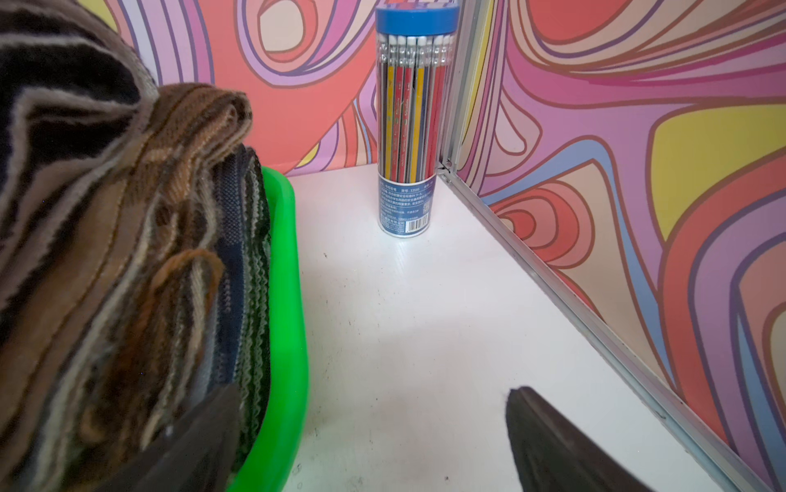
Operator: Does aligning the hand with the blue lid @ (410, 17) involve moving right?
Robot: yes
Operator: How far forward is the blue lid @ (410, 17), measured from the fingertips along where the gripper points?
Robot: 7.5 inches
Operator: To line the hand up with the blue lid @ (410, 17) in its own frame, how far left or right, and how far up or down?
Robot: right: 0.8 inches, up: 5.4 inches
